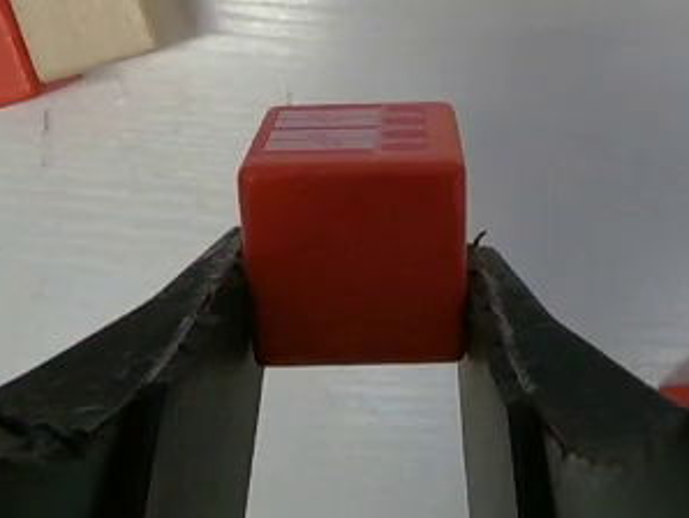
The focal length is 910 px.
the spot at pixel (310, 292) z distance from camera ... 13.1 centimeters
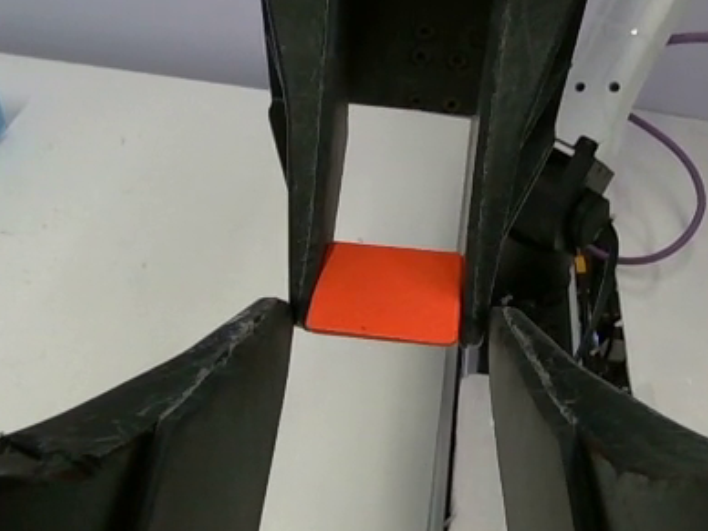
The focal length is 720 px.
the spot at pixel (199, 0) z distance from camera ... 76.5 centimeters
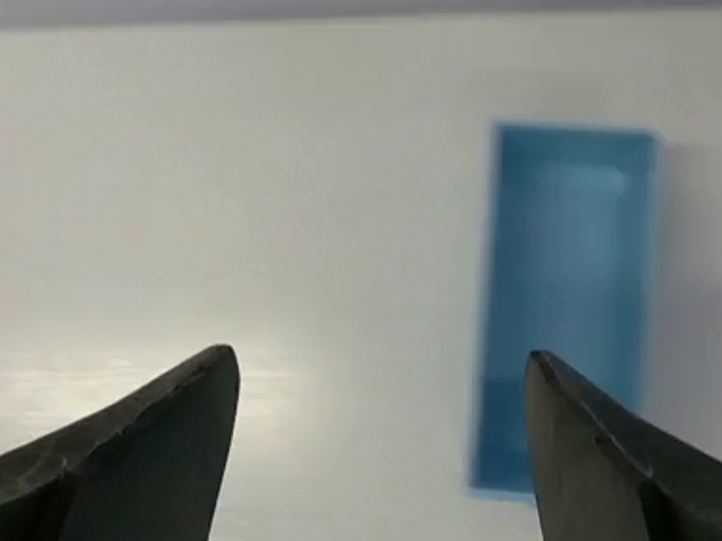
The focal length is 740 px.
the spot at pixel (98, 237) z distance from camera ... 42.6 centimeters
